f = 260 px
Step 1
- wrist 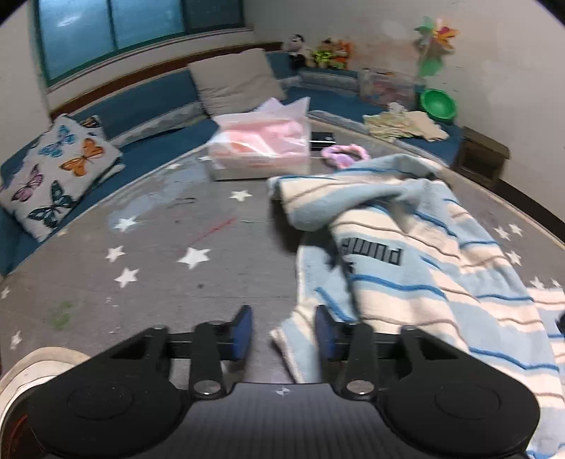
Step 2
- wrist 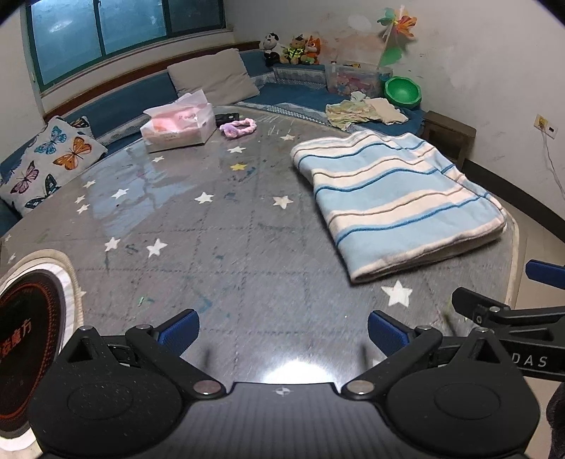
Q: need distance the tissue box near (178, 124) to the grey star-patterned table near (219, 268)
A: 312 millimetres.
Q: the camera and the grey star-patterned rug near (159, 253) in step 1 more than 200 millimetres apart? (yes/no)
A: Yes.
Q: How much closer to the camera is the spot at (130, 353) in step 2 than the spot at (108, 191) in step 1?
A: 888 millimetres.
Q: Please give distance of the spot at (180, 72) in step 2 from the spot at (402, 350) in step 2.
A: 2013 millimetres.
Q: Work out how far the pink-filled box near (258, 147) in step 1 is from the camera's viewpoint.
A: 291 millimetres.
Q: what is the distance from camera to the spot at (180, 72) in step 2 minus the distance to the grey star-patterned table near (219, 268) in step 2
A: 1208 millimetres.
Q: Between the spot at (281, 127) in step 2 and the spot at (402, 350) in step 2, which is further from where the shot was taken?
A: The spot at (281, 127) in step 2.
